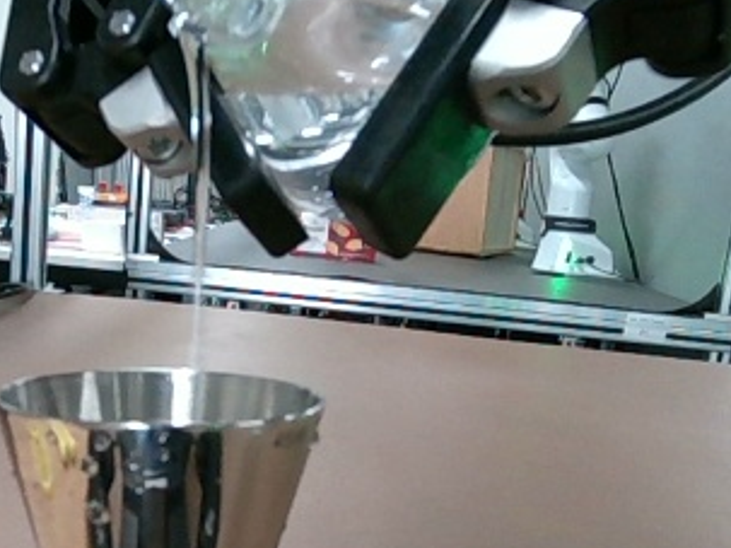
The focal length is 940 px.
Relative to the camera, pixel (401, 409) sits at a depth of 83.1 centimeters.
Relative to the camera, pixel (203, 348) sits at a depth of 100.8 centimeters.
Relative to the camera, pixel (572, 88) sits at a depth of 21.7 centimeters.
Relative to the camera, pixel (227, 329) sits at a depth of 115.4 centimeters.
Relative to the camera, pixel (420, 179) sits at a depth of 21.7 centimeters.
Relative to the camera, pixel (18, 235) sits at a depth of 128.3 centimeters.
